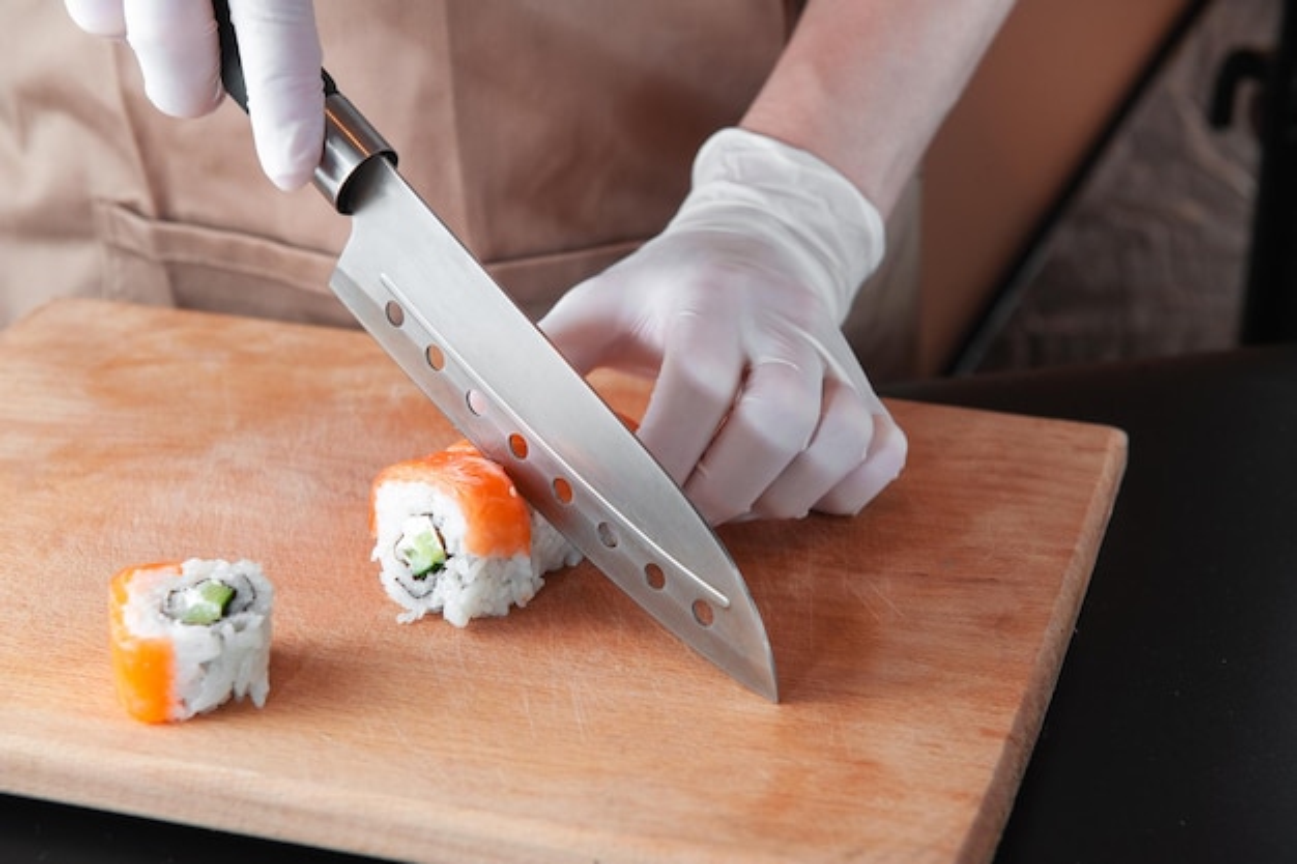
The estimated depth of the sushi roll at (458,537) from the camera is 736 millimeters.
The estimated depth of the metal knife bolster at (344,148) from the camera is 751 millimeters.
The estimated depth of the point at (257,724) from the camera is 702 millimeters.
The estimated depth of the point at (678,653) from the camera is 732 millimeters.
The estimated depth of the white latex glove at (748,336) from the camera is 791 millimeters.
The estimated depth of the point at (881,529) from the camera is 791 millimeters.
